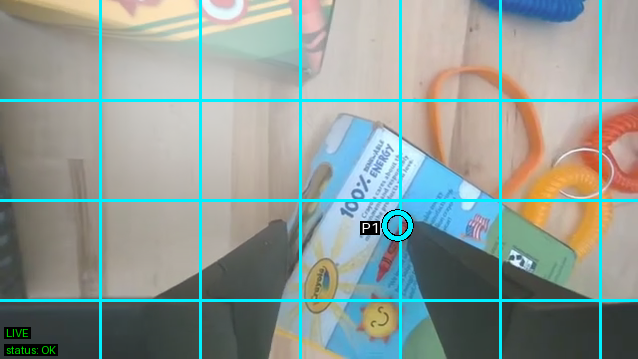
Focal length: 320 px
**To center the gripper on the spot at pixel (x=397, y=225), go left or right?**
right

